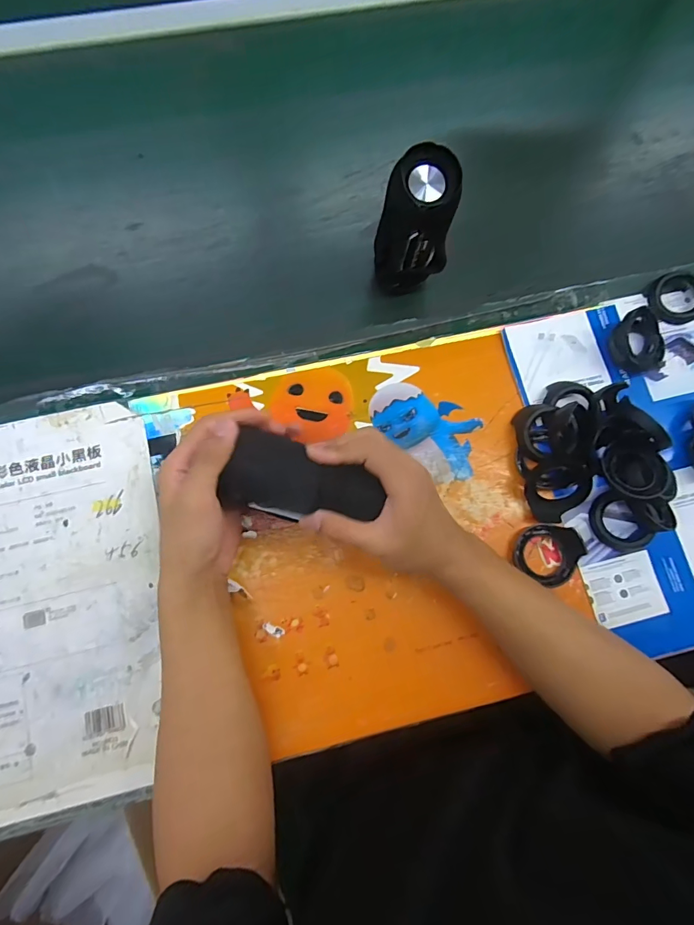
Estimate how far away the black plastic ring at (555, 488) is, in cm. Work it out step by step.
Opposite edges: (523, 488), (592, 488)
Real size ≈ 7.1 cm
Size in pixels = 592 − 523 = 69 px
Focal length ≈ 420 px
Depth = focal length × real size / size in pixels = 420 × 7.1 / 69 = 43.2 cm
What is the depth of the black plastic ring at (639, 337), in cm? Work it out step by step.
Opposite edges: (640, 306), (640, 375)
Real size ≈ 7.6 cm
Size in pixels = 375 − 306 = 69 px
Depth = focal length × real size / size in pixels = 420 × 7.6 / 69 = 46.3 cm
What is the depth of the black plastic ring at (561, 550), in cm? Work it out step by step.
Opposite edges: (518, 535), (574, 572)
Real size ≈ 6.8 cm
Size in pixels = √((574 − 518)² + (572 − 535)²) = 67 px
Depth = focal length × real size / size in pixels = 420 × 6.8 / 67 = 42.6 cm
